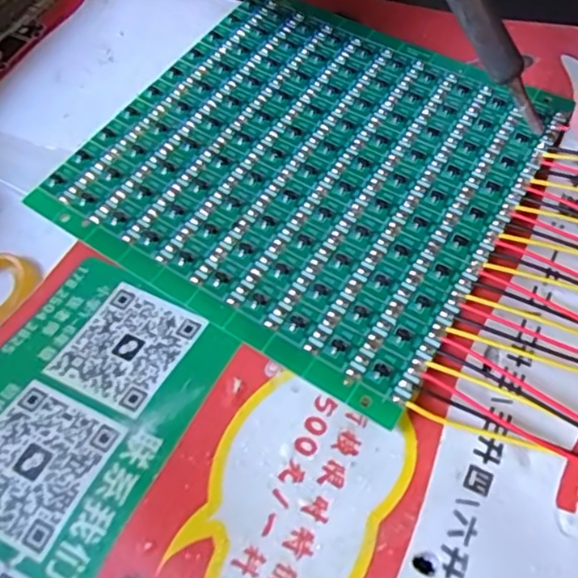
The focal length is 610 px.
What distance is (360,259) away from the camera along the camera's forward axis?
0.132 meters

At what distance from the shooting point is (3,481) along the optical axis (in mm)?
120

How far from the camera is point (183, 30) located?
0.188m

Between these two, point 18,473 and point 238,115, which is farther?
point 238,115

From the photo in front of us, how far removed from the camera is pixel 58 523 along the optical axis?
11.6 cm

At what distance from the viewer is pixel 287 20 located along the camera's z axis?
170mm

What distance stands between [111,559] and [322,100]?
110mm

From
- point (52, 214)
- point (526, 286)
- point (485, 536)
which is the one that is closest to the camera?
point (485, 536)

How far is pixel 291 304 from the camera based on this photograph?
13.0 centimetres

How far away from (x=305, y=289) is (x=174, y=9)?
118 millimetres

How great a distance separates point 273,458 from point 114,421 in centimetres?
3.1

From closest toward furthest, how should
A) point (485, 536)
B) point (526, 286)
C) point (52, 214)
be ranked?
1. point (485, 536)
2. point (526, 286)
3. point (52, 214)

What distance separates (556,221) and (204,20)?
12.6 centimetres

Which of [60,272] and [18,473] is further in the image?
[60,272]

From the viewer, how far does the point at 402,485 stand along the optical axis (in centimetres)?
11.2

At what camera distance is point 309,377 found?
0.401ft

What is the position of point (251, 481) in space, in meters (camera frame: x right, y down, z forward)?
(-0.006, 0.034, 0.117)

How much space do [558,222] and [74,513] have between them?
0.113 meters

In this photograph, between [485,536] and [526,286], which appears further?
[526,286]

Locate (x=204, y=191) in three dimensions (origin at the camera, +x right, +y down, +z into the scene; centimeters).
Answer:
(-2.0, -2.4, 14.6)

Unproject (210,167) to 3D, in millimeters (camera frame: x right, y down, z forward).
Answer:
(-19, -30, 149)

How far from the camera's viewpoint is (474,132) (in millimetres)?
144

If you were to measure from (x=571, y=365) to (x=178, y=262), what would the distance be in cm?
8.6
